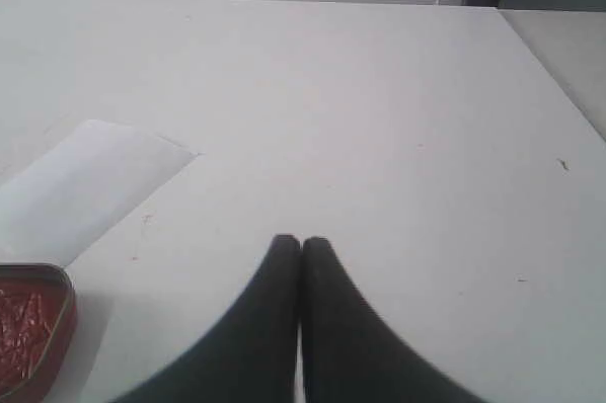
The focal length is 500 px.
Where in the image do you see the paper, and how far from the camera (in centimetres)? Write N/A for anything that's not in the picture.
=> (80, 185), 36.7 cm
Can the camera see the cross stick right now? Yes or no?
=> no
